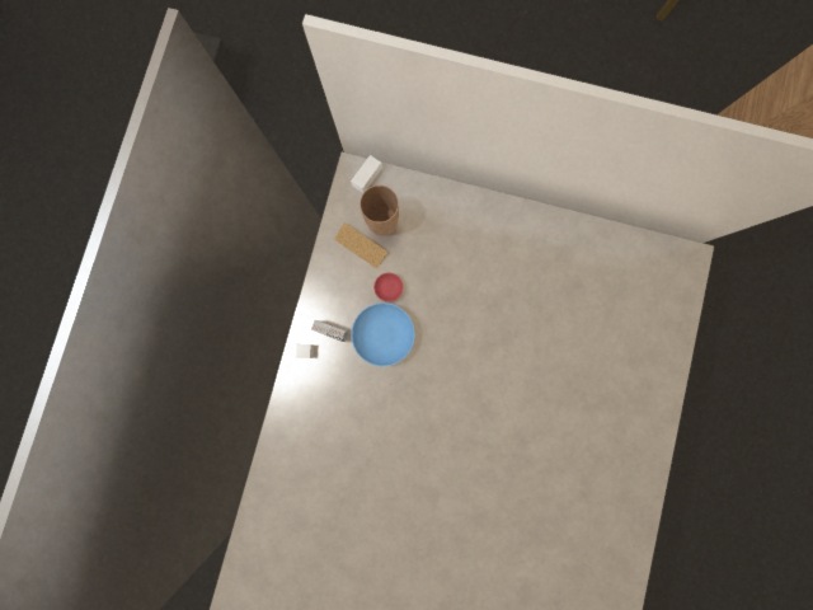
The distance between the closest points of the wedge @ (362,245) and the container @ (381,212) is 23 millimetres.
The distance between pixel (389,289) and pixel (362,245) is 143 millimetres.
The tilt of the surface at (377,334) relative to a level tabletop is 0°.
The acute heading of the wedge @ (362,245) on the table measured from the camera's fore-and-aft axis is 55°.
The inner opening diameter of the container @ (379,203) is 93 millimetres.
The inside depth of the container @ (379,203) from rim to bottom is 143 millimetres.
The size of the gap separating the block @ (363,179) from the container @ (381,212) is 52 millimetres.
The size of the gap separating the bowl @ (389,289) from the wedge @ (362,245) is 31 millimetres.
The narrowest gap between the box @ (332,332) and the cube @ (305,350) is 36 millimetres.
